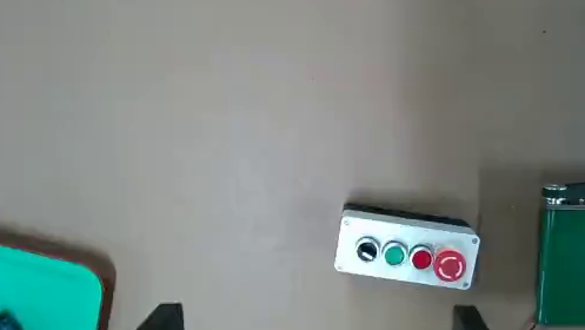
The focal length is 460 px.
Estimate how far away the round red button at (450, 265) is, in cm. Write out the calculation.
Actual size ~ 3.7 cm
Edge pixels: (433, 265), (465, 265)
Size in pixels = 465 - 433 = 32 px
Depth = focal length * actual size / size in pixels = 460 * 3.7 / 32 = 53.2 cm
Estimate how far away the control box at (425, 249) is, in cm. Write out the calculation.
Actual size ~ 16.8 cm
Edge pixels: (339, 237), (475, 256)
Size in pixels = sqrt((475 - 339)**2 + (256 - 237)**2) = 137 px
Depth = focal length * actual size / size in pixels = 460 * 16.8 / 137 = 56.4 cm
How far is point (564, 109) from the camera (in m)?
0.592
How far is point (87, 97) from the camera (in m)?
0.598
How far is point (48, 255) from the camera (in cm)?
61.6
